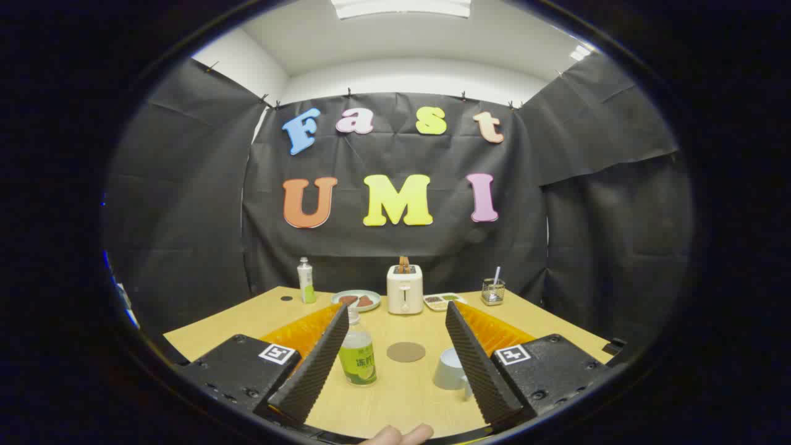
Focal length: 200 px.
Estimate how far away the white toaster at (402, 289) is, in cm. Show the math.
Physical span ≈ 12.1 cm
Endpoints: (387, 289), (422, 289)
Apparent span = 422 - 387 = 35 px
Depth = focal length · physical span / apparent span = 200 · 12.1 / 35 = 69.1 cm
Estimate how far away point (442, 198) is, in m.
1.022
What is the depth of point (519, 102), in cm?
110.6
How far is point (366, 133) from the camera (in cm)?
103.8
